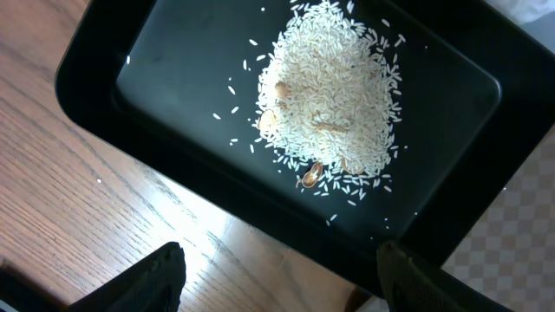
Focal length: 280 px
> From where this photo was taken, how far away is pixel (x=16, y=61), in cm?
19.8 cm
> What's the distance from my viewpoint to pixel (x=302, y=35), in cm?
19.5 cm
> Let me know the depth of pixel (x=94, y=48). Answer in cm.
17.2 cm
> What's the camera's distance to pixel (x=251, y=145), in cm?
21.0 cm
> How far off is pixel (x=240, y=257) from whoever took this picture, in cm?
23.0 cm
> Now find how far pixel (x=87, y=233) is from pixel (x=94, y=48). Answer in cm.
14.4 cm
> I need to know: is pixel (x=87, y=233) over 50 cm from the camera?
no
